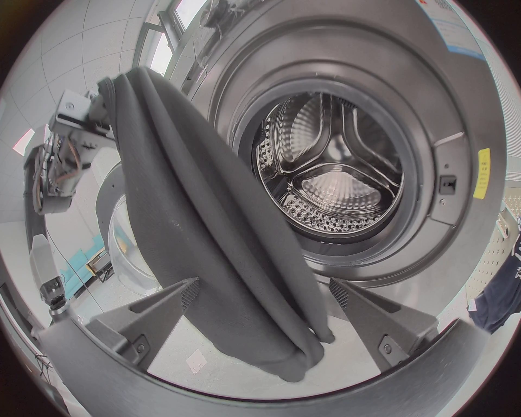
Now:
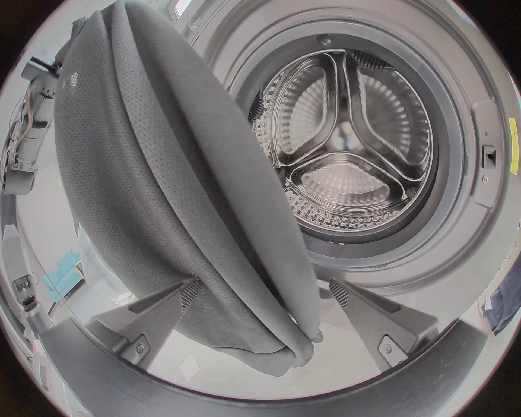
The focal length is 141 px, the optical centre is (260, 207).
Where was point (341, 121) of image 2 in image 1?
[336, 134]
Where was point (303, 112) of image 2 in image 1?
[301, 126]
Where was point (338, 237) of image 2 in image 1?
[328, 238]
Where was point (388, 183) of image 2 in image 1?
[380, 189]
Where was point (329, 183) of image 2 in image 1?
[327, 188]
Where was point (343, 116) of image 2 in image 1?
[338, 129]
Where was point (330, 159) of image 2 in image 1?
[327, 168]
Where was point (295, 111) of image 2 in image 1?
[294, 126]
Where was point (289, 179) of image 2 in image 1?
[290, 184]
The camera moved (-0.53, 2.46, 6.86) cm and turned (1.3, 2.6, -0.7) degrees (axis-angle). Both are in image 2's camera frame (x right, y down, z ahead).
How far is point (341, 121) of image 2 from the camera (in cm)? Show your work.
In image 1: (336, 134)
Lens distortion: too large to triangulate
Estimated depth ≈ 31.1 cm
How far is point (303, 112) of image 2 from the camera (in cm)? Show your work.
In image 1: (301, 126)
Lens distortion: too large to triangulate
Estimated depth ≈ 38.3 cm
